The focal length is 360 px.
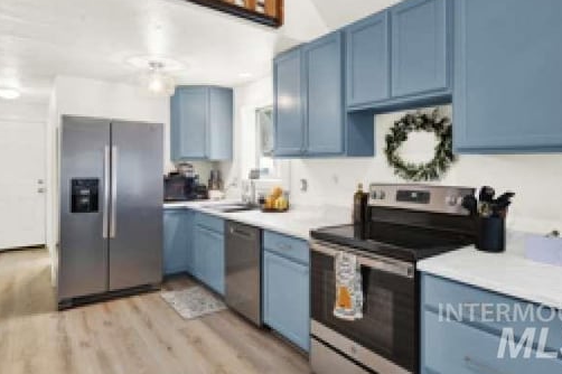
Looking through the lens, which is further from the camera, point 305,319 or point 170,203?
point 170,203

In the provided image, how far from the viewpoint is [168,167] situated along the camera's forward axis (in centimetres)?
491

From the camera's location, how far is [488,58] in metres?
1.64

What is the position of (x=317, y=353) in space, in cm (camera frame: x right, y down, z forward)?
(23, 103, 227)

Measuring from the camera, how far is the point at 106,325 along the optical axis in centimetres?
318

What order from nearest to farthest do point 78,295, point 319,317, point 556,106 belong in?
point 556,106 < point 319,317 < point 78,295

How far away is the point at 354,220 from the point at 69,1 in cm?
231

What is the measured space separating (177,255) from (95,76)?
224 cm

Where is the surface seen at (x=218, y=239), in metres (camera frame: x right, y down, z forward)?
(-0.60, 0.50, 3.56)

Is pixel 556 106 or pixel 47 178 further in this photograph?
pixel 47 178

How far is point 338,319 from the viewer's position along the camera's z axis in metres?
2.10

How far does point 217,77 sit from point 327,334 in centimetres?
313

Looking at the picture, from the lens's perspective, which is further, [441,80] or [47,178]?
[47,178]

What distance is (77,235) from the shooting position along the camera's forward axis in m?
3.57

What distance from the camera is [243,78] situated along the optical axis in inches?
168

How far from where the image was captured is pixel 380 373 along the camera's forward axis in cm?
185

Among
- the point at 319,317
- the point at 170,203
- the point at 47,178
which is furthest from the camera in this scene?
the point at 47,178

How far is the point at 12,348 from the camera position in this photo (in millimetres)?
2820

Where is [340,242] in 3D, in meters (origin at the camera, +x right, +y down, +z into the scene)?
(0.34, 0.31, 2.03)

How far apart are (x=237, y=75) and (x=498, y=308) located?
348cm

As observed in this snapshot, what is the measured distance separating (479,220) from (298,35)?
1948mm

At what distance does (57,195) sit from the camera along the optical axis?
358cm

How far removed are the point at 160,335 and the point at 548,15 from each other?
3185 millimetres
